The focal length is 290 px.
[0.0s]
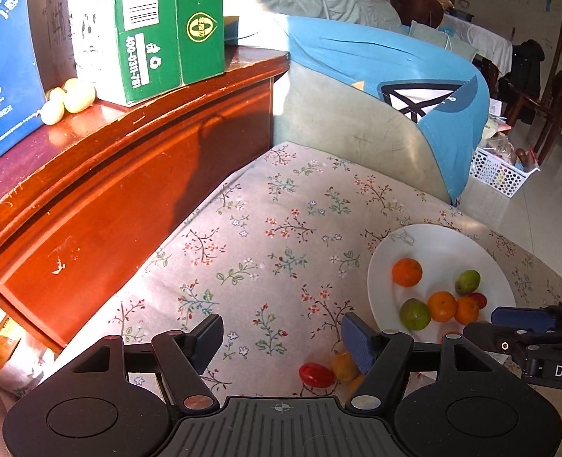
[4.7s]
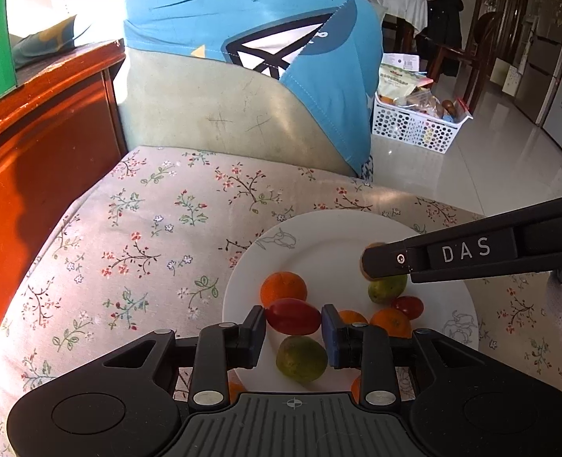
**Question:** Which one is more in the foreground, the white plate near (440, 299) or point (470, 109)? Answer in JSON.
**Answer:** {"estimate": "white plate near (440, 299)"}

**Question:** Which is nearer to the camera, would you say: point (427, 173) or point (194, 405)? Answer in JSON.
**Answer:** {"estimate": "point (194, 405)"}

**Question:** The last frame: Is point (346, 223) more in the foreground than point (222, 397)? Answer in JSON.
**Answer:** {"estimate": false}

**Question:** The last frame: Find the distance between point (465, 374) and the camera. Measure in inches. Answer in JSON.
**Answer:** {"estimate_in": 2.3}

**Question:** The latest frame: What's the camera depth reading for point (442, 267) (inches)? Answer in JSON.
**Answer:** {"estimate_in": 3.7}

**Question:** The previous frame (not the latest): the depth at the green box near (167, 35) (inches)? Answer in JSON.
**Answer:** {"estimate_in": 7.4}

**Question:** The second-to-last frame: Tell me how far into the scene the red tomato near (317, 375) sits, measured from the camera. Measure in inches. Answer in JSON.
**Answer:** {"estimate_in": 8.3}

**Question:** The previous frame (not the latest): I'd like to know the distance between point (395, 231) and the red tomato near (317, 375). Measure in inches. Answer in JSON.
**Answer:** {"estimate_in": 7.7}

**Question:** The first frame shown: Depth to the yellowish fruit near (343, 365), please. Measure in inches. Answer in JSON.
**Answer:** {"estimate_in": 8.4}

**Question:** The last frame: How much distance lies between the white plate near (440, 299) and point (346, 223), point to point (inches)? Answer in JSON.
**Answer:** {"estimate_in": 4.3}

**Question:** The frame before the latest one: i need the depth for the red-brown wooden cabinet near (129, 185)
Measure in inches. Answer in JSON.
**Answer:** {"estimate_in": 9.9}

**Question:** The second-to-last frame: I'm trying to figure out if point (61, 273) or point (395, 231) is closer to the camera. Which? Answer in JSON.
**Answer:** {"estimate": "point (61, 273)"}

